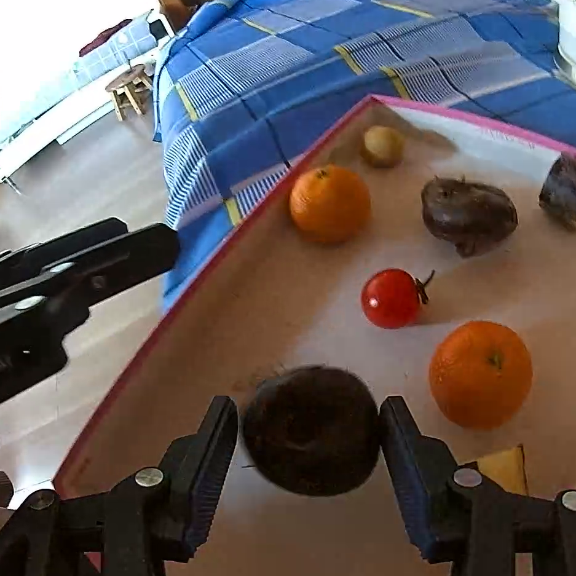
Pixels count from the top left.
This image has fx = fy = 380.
In a coordinate system for this image where y increases upward, would the dark brown round fruit seen at (310, 428) get a higher y value than the red fruit seen at (392, 297)?
Answer: no
Someone ordered these by distance from the lens, farthest first: the small tan round fruit seen at (382, 150), then the dark brown round fruit seen at (310, 428). Is that wrong or correct?
Answer: correct
Reading the image line by line, starting at the top like a page of text, which of the red fruit seen at (392, 297) or the dark brown round fruit seen at (310, 428) comes earlier?
Answer: the red fruit
